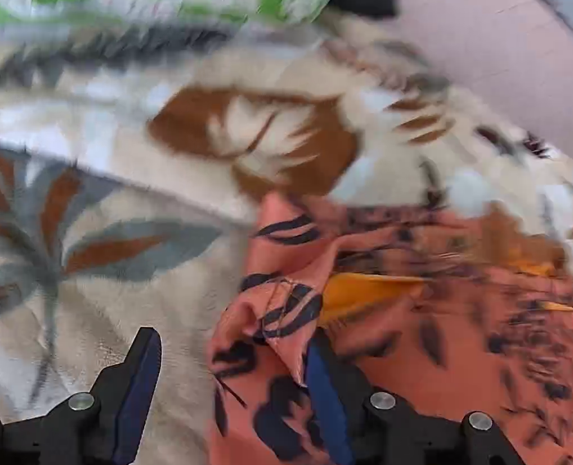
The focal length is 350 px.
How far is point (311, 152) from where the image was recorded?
20.3cm

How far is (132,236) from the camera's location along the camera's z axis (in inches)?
5.68

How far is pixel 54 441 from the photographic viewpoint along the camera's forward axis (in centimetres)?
5.2

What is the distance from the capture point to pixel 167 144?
0.157 m

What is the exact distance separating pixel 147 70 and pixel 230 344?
17.8 cm

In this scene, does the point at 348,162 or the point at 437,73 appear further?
the point at 437,73

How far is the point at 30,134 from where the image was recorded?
13.7cm

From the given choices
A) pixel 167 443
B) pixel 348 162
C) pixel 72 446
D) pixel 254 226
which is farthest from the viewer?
pixel 348 162

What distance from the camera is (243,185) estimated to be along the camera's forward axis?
167mm

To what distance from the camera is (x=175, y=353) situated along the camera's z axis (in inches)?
5.02

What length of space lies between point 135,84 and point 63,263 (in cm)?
11.8

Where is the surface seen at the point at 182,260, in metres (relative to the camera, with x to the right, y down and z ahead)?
(-0.046, 0.013, 0.149)

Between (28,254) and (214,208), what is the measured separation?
90 millimetres

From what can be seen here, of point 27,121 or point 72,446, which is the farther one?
point 27,121

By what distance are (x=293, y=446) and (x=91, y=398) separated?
0.240 feet

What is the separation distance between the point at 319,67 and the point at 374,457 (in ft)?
0.916

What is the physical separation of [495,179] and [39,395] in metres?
0.380

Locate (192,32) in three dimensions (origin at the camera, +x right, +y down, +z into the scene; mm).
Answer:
(-68, -161, 234)

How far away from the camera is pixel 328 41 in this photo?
290 millimetres

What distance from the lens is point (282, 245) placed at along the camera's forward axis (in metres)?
0.142

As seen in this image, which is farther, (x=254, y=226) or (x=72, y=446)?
(x=254, y=226)

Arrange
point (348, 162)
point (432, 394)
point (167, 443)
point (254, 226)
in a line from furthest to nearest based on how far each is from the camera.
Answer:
point (348, 162) → point (254, 226) → point (432, 394) → point (167, 443)

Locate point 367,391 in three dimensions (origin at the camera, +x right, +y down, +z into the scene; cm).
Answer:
(2.3, 4.2, 8.3)
